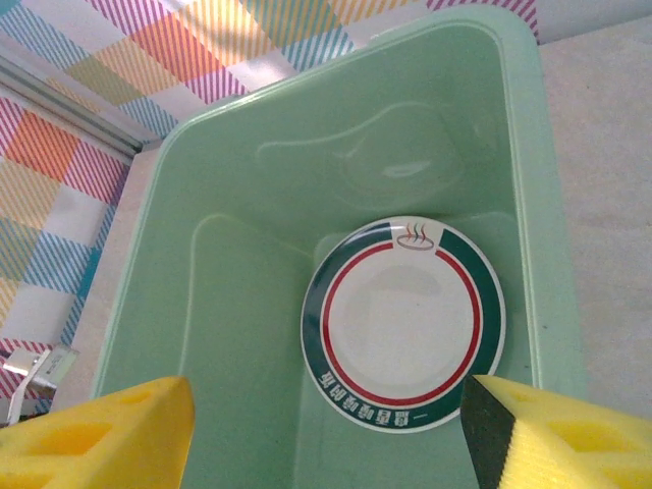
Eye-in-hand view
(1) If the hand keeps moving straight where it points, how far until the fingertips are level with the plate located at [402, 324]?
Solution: approx. 20.8 centimeters
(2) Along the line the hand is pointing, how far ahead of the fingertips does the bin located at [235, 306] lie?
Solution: approx. 19.6 centimeters
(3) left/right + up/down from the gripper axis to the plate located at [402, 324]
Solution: 6.7 centimeters right; 13.7 centimeters down
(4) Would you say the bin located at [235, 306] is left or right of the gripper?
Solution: left
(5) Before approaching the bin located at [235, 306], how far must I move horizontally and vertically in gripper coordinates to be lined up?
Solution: 7.0 centimeters left; 11.1 centimeters down
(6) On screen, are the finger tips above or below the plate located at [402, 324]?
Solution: below
